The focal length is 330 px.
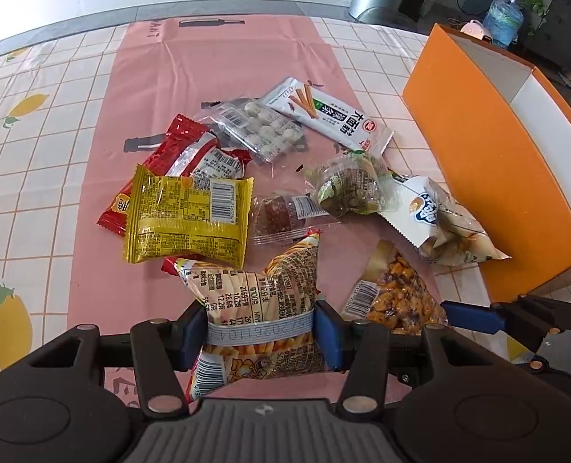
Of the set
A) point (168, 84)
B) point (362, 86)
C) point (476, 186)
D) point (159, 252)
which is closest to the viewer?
point (159, 252)

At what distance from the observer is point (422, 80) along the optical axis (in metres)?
0.34

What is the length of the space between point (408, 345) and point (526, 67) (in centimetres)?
48.2

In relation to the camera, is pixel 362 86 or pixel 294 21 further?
pixel 294 21

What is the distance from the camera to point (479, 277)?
0.28m

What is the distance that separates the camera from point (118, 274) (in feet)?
0.71

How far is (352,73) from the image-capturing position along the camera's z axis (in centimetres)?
39.5

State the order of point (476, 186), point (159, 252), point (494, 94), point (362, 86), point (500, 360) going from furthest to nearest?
point (362, 86), point (476, 186), point (494, 94), point (159, 252), point (500, 360)

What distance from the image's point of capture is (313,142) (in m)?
0.31

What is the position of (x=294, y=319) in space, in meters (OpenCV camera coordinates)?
(0.004, 0.036, 0.134)

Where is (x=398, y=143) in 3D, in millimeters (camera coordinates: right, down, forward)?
(125, -95, 340)

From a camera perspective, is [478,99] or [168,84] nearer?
[478,99]

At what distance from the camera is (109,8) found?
1.15 m

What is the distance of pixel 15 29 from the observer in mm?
981

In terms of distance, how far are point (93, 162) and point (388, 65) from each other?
0.41 meters

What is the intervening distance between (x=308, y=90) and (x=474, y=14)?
2553mm

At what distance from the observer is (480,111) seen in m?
0.26

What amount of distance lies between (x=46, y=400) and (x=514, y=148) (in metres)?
0.32

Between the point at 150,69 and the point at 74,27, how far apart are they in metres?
1.31

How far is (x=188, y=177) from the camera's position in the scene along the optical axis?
0.782ft

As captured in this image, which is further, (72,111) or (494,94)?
(72,111)

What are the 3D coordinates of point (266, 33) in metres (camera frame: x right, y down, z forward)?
(-0.024, -0.281, 0.412)

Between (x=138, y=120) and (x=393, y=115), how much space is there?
286 millimetres
